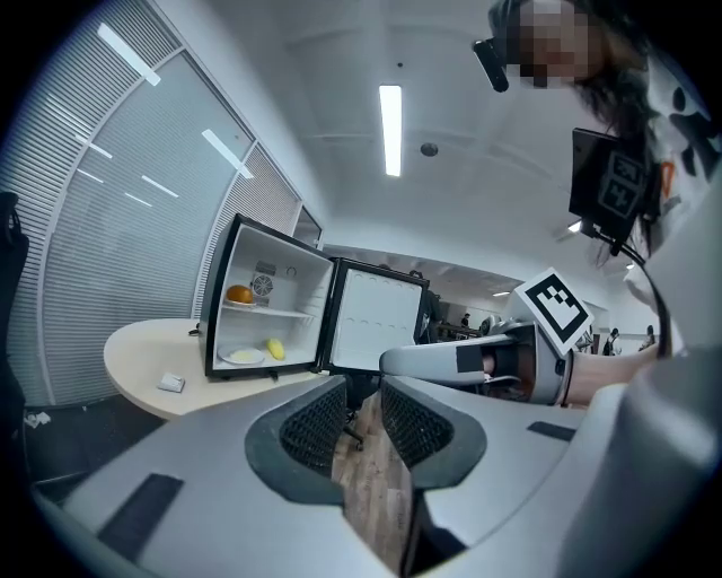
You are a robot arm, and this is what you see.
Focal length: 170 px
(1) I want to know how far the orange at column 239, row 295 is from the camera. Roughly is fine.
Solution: around 463 mm
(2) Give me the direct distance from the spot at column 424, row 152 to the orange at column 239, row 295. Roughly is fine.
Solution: around 2129 mm
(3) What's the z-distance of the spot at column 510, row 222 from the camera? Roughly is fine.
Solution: around 2552 mm
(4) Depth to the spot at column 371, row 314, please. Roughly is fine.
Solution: around 669 mm
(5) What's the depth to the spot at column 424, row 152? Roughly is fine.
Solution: around 1512 mm
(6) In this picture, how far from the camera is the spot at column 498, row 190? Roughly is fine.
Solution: around 2304 mm
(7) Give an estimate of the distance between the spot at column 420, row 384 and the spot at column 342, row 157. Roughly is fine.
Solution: around 3304 mm
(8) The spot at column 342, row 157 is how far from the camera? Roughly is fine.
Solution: around 2442 mm
